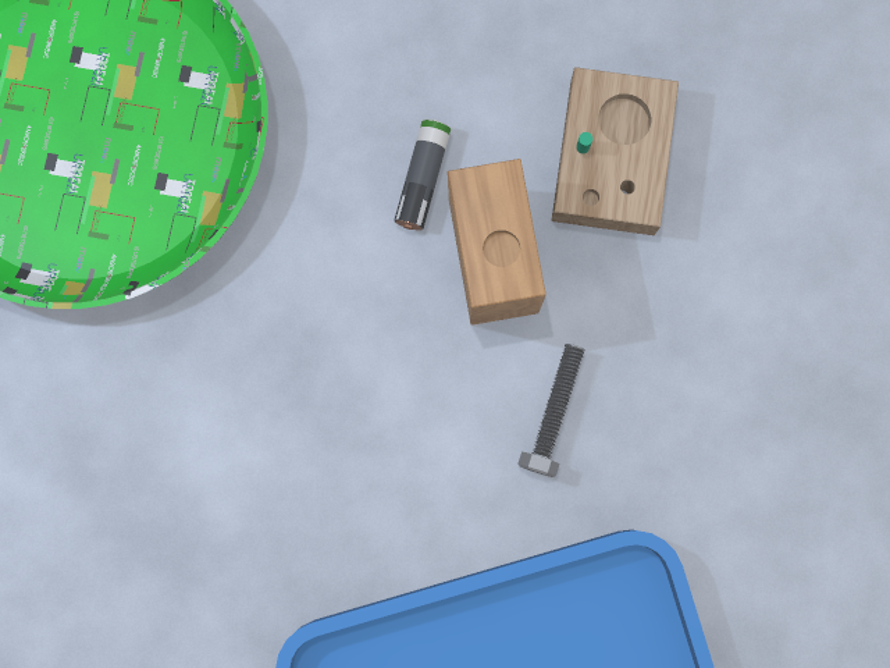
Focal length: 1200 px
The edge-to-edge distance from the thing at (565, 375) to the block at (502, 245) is 1.9 centimetres.
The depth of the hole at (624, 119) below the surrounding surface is 0.7 centimetres.
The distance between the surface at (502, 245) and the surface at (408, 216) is 5.8 centimetres.
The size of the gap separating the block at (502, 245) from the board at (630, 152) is 1.4 centimetres.
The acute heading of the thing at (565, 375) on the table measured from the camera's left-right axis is 72°.
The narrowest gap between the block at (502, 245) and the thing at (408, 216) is 0.7 centimetres.
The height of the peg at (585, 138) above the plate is 1.3 centimetres.
